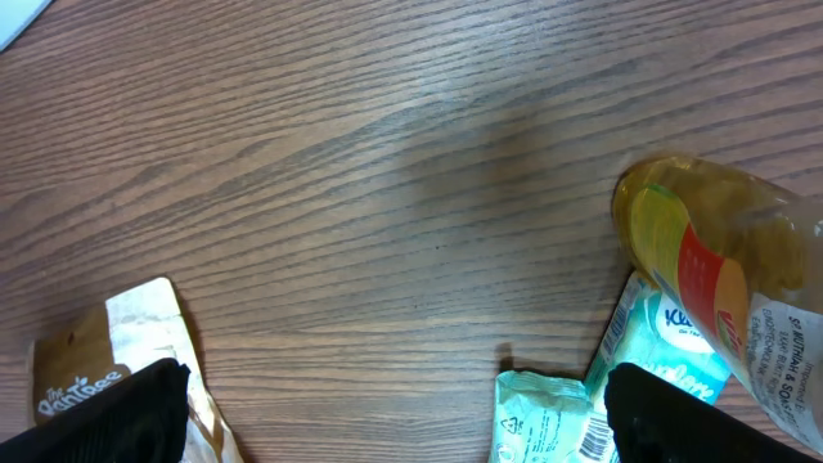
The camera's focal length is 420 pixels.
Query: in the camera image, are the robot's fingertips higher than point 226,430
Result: yes
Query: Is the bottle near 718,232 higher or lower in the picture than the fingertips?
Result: higher
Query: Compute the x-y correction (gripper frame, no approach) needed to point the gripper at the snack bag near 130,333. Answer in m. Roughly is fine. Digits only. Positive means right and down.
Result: [-0.19, 0.11]
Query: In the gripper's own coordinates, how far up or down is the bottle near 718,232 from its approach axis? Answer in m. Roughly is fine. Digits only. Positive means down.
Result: -0.02
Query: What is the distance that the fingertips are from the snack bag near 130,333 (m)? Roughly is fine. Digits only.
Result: 0.27
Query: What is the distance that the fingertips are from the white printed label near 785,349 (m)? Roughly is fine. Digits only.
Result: 0.08
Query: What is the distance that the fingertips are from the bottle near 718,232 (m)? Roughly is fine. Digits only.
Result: 0.10
